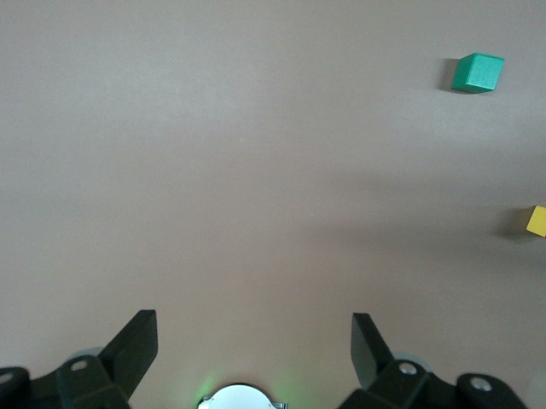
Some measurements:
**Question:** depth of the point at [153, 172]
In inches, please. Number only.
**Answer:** 24.5

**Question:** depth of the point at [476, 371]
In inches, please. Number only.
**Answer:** 27.8

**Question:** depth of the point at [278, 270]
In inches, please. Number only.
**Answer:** 26.0

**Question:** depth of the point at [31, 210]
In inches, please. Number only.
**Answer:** 25.4

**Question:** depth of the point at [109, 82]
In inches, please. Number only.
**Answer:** 23.1

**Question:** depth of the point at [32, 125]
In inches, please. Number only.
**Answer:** 23.9

